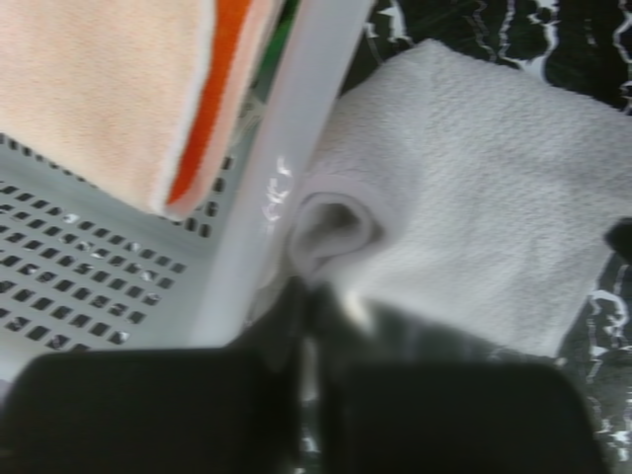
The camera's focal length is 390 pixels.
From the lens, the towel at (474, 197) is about seven inches away.
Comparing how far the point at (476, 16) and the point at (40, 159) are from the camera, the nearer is the point at (476, 16).
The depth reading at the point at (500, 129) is seven inches.
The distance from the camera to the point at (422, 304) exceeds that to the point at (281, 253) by three inches.
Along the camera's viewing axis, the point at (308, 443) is twelve inches out.
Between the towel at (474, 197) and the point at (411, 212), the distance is three inches.
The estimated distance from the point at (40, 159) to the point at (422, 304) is ten inches.
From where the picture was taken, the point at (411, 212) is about five inches away.
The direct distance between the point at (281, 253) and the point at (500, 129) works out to five inches.
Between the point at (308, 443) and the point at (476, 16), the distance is twelve inches.
